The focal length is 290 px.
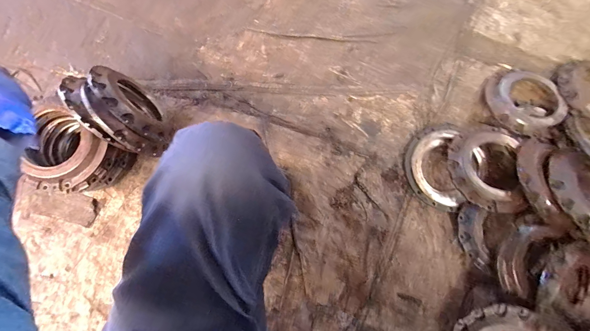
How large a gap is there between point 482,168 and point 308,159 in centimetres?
40.7

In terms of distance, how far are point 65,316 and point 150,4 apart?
0.817 metres

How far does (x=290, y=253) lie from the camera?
0.698m

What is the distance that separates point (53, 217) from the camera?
0.695 meters

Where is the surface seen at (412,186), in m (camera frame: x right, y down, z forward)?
(0.286, 0.052, 0.696)

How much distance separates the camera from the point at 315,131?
74.4 centimetres

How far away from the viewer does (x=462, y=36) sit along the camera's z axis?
0.775 metres

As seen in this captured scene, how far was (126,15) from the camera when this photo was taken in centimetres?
79.0

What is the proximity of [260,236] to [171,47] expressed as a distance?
0.670 m

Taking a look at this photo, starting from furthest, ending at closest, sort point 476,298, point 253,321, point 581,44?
point 581,44 → point 476,298 → point 253,321

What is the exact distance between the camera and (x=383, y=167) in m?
0.725

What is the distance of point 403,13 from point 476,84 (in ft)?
0.903

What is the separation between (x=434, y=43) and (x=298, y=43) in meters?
0.364

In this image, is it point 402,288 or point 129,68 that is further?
point 129,68

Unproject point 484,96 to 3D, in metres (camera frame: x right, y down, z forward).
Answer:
(0.471, -0.173, 0.716)

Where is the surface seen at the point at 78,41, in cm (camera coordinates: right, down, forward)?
(-57.4, -32.8, 76.2)

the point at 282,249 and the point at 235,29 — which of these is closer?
the point at 282,249

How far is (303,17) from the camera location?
2.608 feet

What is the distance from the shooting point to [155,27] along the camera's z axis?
794mm

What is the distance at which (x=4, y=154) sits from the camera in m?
0.324

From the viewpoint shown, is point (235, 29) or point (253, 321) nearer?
point (253, 321)

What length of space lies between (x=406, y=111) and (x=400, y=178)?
0.175m

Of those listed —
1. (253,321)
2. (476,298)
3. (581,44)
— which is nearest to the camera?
(253,321)
